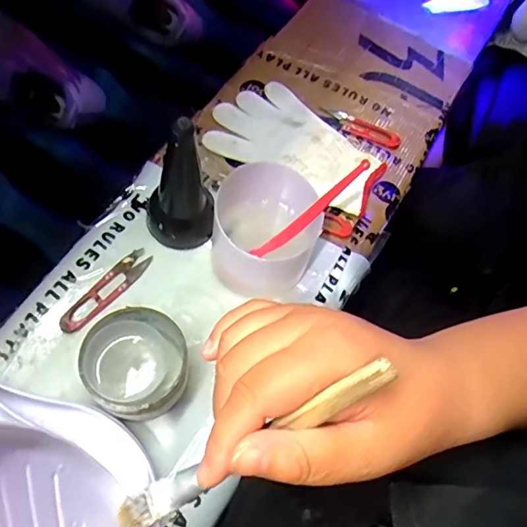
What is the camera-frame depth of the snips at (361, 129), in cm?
60.0
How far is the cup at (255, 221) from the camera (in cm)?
46.1
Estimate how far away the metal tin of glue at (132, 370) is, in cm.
41.9
